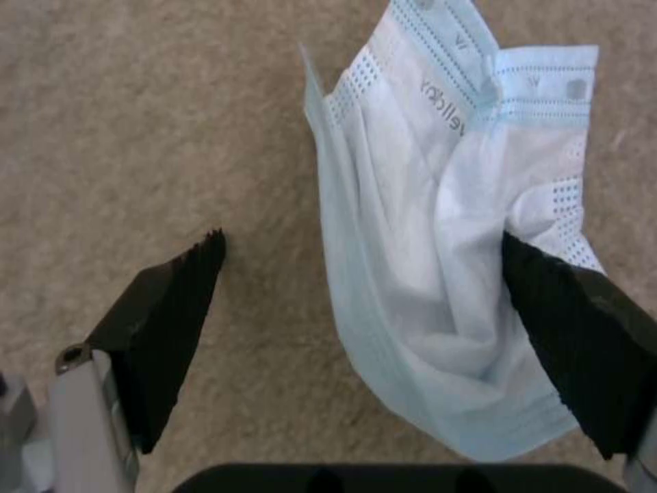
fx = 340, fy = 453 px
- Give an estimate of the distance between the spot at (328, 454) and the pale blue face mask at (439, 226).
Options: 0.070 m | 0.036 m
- 0.070 m
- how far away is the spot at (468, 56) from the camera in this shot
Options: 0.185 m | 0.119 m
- 0.119 m
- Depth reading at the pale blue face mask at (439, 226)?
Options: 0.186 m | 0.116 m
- 0.116 m
